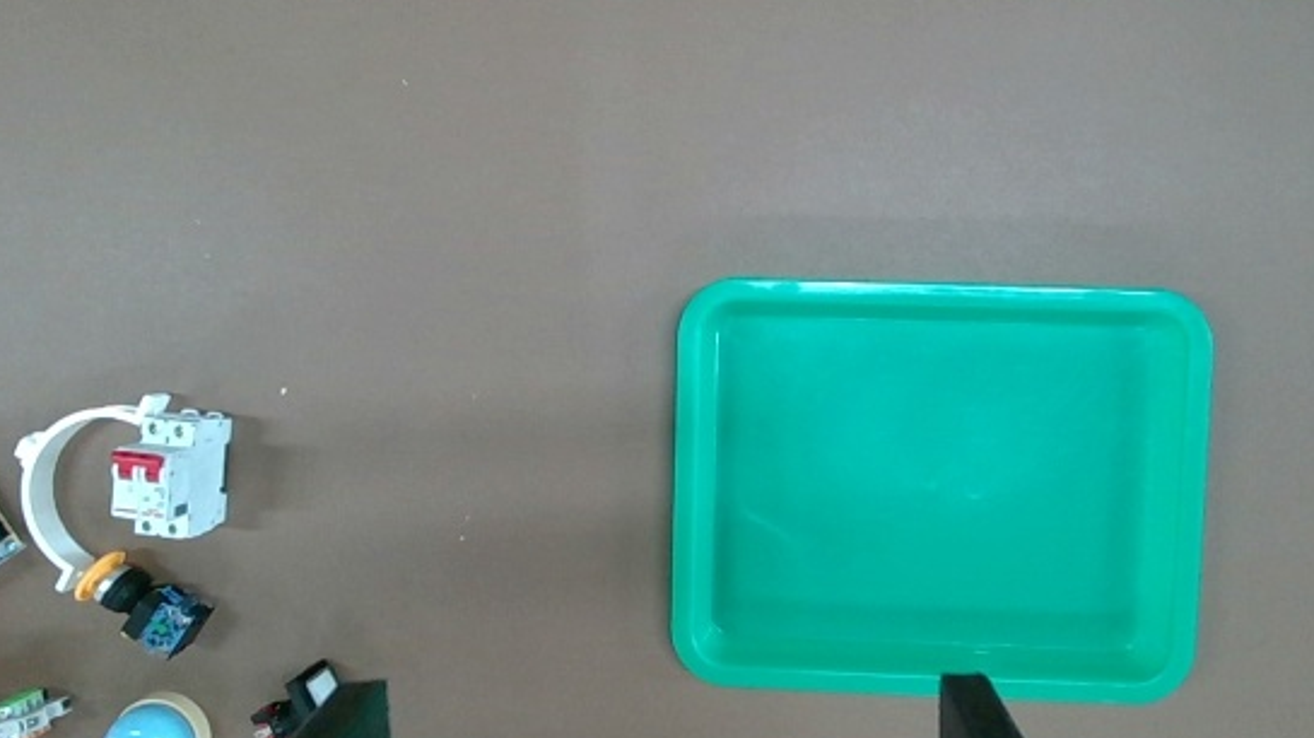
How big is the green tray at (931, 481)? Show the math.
True size ≈ 33.1 cm
Edges: (676, 483), (1202, 498)
Apparent size = √((1202 − 676)² + (498 − 483)²) = 526 px
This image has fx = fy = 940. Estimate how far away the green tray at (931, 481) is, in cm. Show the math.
Distance from the camera = focal length × true size / apparent size = 940 × 33.1 / 526 = 59.2 cm
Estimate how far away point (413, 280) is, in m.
0.622
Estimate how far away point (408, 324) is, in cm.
62.4
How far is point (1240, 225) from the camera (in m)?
0.587
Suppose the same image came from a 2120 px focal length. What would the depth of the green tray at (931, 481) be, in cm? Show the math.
Distance from the camera = focal length × true size / apparent size = 2120 × 33.1 / 526 = 133.4 cm
